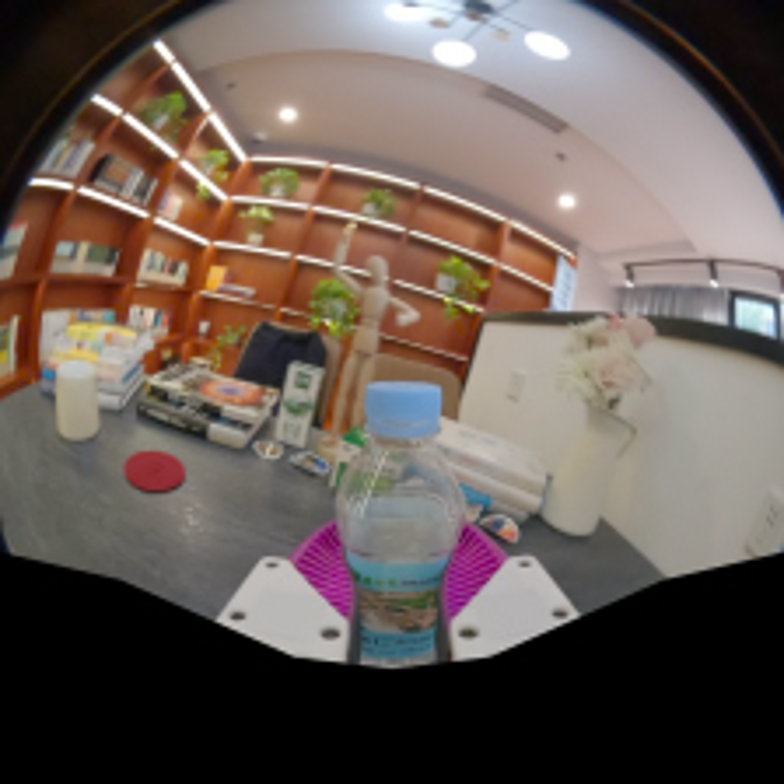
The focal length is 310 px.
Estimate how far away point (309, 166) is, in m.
1.991
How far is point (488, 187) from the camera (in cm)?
204.4
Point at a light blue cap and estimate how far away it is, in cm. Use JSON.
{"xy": [404, 411], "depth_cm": 9.6}
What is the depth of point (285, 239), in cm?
221.0
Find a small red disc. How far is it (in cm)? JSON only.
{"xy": [155, 470], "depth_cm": 26.9}
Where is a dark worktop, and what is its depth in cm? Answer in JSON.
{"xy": [159, 526], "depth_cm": 19.9}
